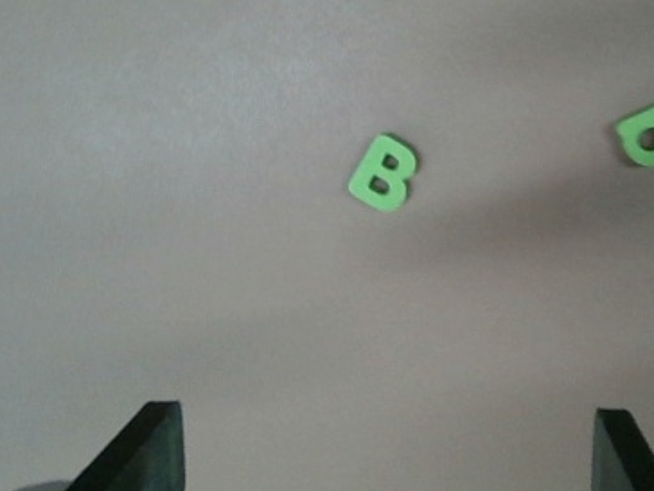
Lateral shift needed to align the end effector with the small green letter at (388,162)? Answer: Around 10 millimetres left.
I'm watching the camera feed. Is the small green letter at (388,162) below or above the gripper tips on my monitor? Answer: The small green letter at (388,162) appears above the gripper tips in the image.
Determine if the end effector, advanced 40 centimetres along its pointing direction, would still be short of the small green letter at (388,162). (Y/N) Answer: N
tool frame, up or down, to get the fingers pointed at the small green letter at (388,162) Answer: You'd move up.
